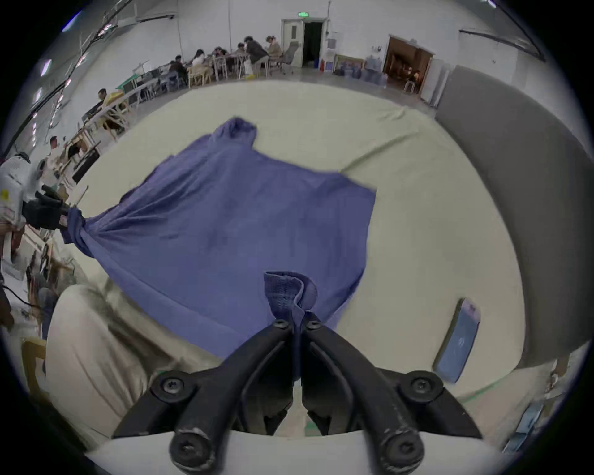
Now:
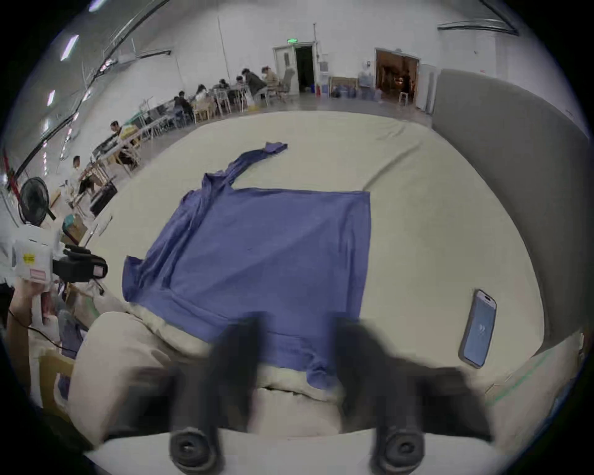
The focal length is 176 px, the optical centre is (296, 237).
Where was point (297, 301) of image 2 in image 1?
[262, 284]
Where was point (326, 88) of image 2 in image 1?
[330, 66]
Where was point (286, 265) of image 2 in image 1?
[254, 242]
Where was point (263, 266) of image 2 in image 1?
[229, 241]
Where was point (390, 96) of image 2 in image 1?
[396, 83]
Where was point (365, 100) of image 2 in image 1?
[369, 82]
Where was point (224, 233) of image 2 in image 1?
[194, 202]
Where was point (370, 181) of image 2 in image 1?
[361, 160]
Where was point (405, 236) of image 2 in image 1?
[391, 223]
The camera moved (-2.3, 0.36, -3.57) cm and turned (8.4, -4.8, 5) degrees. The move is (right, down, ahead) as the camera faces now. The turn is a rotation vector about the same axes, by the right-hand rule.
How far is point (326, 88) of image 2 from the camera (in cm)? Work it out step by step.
Same point in image 1: (330, 66)
Lens distortion: too large to triangulate
Estimated depth ≈ 459.6 cm
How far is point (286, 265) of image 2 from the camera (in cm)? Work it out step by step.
Same point in image 1: (254, 242)
Lens distortion: small
Corrected for the turn = (254, 242) rotated by (-8.4, 4.8, -5) degrees = (270, 271)
Parallax in x = 270 - 286 = -16 px
Pixels from centre = 270 - 296 = -26 px
Depth = (focal length · move right - pixels from centre · move ahead) / parallax = (176 · (-2.3) - (-26) · (-3.57)) / (-16) = (-404.8 - 92.82) / (-16) = -497.62 / (-16) = 31.1 cm
